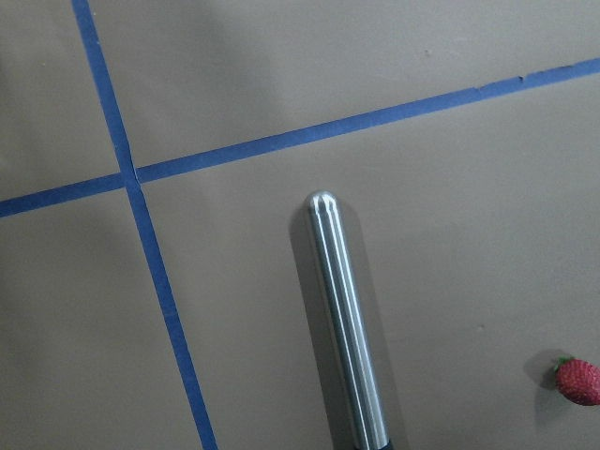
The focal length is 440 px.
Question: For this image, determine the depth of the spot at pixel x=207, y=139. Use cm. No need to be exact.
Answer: It's about 28 cm away.

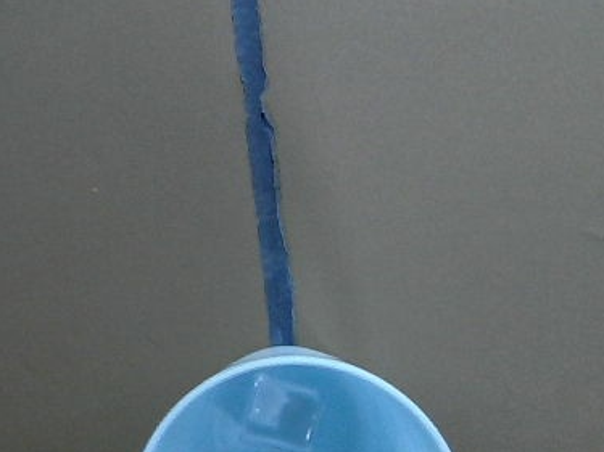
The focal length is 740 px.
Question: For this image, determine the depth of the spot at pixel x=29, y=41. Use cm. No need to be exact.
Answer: It's about 25 cm away.

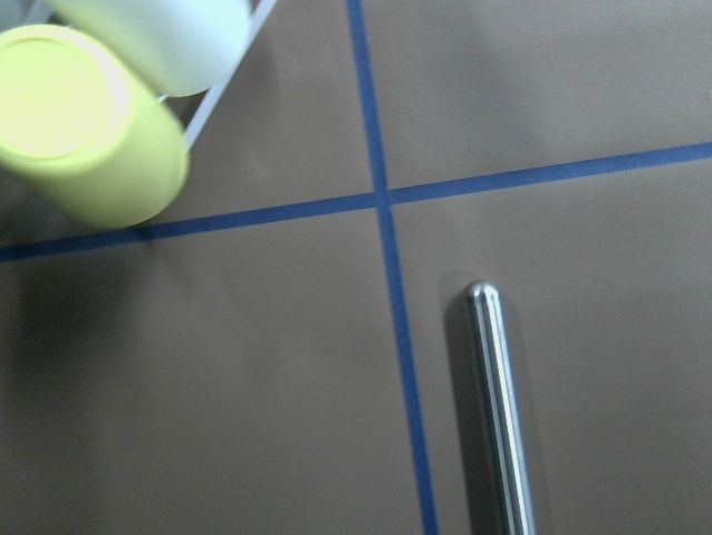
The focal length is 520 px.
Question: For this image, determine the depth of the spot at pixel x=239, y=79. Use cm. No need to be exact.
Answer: It's about 34 cm away.

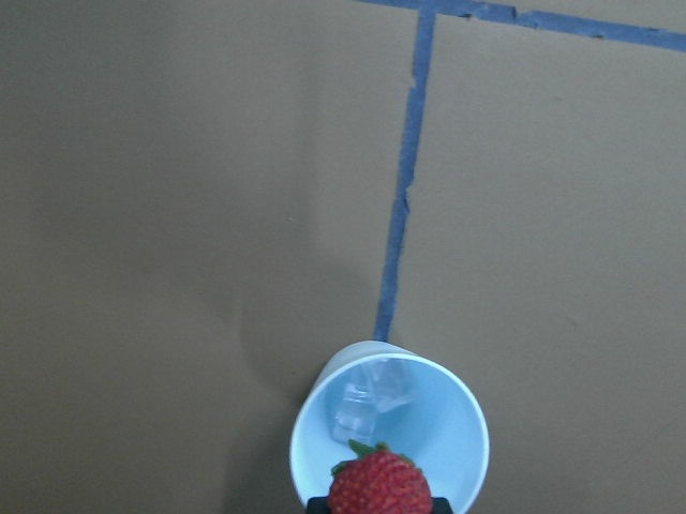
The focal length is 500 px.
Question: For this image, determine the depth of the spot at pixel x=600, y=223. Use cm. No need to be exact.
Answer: It's about 28 cm away.

